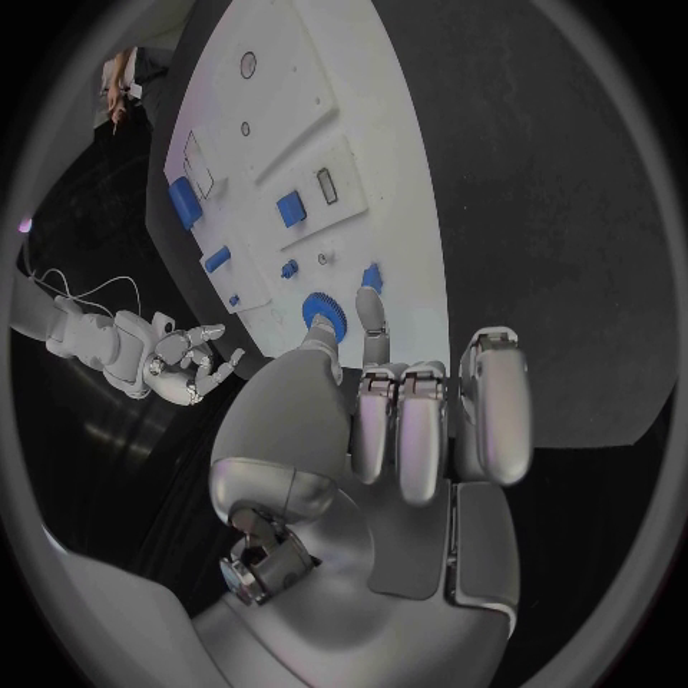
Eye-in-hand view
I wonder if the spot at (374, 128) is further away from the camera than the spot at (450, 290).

no

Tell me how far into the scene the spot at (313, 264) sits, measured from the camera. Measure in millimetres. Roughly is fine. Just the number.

201

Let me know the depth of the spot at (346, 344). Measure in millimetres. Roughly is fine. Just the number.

253

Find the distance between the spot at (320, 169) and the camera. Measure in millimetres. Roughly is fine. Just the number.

130

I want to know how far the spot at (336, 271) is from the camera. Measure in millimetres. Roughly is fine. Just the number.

195

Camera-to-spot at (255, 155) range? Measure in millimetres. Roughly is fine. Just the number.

139

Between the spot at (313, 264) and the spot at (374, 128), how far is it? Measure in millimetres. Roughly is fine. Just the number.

125

